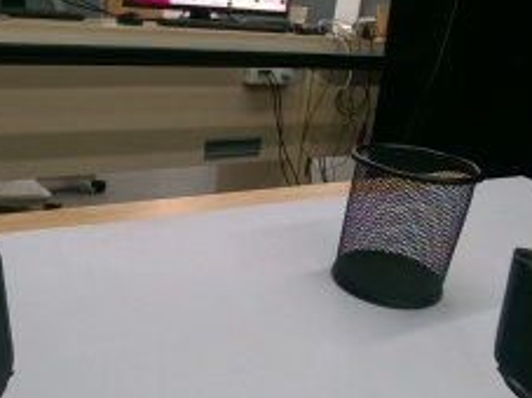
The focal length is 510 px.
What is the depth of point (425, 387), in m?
0.283
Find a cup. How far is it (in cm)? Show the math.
Pixel: (415, 183)
Opposite edges: (344, 215), (457, 237)
Span in pixels = √((457 - 344)² + (237 - 215)²) = 115 px
True span ≈ 7.6 cm
Depth = focal length · true span / span in pixels = 510 · 7.6 / 115 = 33.7 cm
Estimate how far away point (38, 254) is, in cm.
40.0
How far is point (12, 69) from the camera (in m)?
1.293
